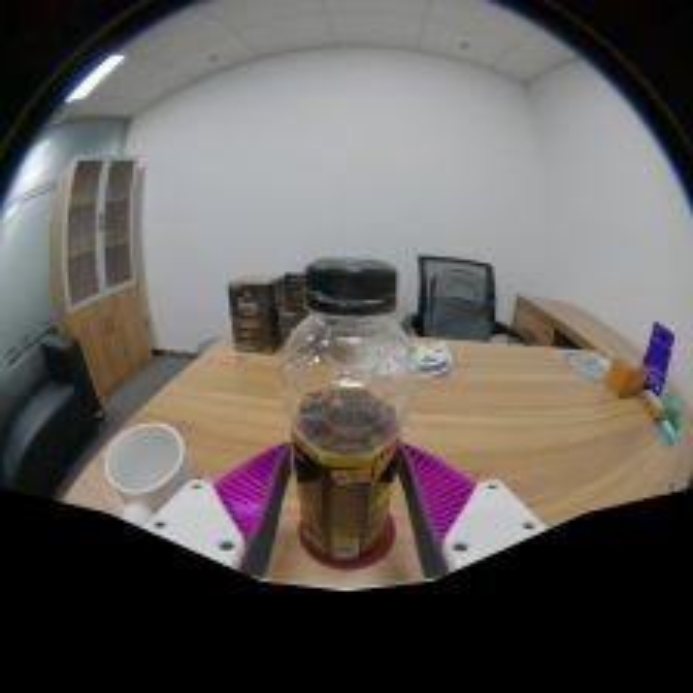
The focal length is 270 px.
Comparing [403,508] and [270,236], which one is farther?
[270,236]

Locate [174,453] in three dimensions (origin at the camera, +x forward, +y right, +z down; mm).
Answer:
(200, -164, 102)

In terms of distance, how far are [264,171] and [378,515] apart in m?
1.881

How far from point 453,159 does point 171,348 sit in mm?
2620

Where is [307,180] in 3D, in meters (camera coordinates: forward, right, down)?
(1.452, -0.252, -1.024)

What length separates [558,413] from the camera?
0.349 m

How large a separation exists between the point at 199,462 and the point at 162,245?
2.161 m

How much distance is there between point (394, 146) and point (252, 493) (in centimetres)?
179.0

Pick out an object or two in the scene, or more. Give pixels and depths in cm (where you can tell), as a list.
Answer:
- upright jar [348, 419]
- table [527, 419]: 34.7 cm
- white cup [146, 465]: 19.0 cm

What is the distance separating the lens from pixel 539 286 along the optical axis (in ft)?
4.935

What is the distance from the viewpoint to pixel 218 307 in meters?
1.836

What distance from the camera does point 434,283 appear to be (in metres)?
1.180

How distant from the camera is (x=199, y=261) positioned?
1.717m

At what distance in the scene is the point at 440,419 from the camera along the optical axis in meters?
0.364

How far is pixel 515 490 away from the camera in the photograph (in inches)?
9.05

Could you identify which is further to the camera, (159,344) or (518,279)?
(159,344)

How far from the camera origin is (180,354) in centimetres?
203.8

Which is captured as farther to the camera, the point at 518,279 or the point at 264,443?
the point at 518,279
